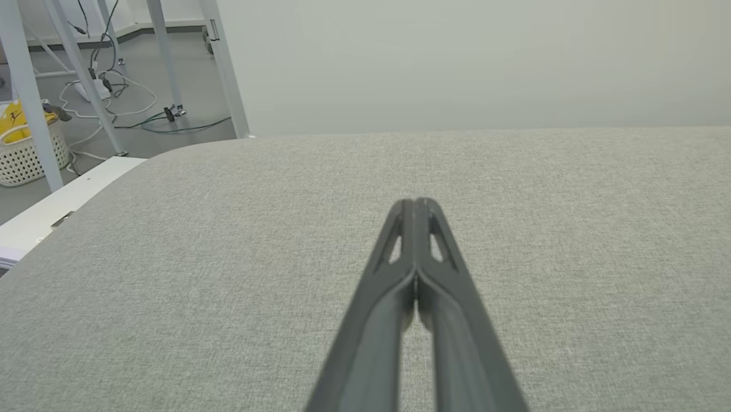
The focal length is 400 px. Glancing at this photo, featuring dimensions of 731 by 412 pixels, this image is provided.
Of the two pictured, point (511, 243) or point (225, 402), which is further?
point (511, 243)

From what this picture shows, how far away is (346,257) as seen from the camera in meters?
0.299

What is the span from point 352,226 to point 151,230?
0.178 m

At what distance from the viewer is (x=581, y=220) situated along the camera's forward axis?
0.301 m

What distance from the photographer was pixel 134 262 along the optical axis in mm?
328

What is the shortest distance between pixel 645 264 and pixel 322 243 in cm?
23.3

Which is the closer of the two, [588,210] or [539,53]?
[588,210]

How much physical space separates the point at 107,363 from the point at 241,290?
8.6 centimetres

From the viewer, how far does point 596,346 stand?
22.0 centimetres

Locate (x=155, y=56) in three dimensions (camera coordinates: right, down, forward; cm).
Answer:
(-128.8, -92.2, 249.0)

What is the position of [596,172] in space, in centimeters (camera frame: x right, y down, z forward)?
(21.9, -3.2, 35.7)

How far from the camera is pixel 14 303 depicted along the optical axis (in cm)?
31.3

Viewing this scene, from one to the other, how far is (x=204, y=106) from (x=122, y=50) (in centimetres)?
154.4

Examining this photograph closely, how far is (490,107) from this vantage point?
69.2 cm

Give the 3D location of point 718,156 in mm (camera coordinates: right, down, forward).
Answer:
(363, -50, 370)

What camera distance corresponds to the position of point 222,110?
1690 millimetres

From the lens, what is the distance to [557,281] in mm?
257

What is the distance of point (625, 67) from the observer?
61.2 centimetres

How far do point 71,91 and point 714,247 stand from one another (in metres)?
2.528

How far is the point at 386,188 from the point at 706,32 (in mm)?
612

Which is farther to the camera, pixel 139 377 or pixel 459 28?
pixel 459 28

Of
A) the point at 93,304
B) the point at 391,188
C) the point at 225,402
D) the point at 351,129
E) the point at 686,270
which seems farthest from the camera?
the point at 351,129

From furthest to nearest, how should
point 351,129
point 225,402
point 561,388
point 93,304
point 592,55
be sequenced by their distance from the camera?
point 351,129 > point 592,55 > point 93,304 > point 225,402 > point 561,388
